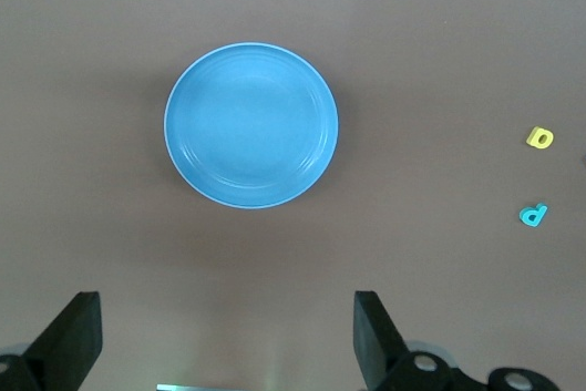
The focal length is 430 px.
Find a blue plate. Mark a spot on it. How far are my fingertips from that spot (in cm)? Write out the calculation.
Where the fingertips would meet: pixel (229, 301), depth: about 16.4 cm
Blue plate: pixel (250, 120), depth: about 50.5 cm
Ahead = object depth - fingertip depth = 50.5 - 16.4 = 34.1 cm
Right of the fingertips: about 0.4 cm
Down from the fingertips: about -8.4 cm
Straight-line distance = sqrt(ahead^2 + right^2 + down^2) = sqrt(34.1^2 + 0.4^2 + (-8.4)^2) = 35.1 cm
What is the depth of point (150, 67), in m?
0.489
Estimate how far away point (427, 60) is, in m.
0.491
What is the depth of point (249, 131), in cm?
50.9
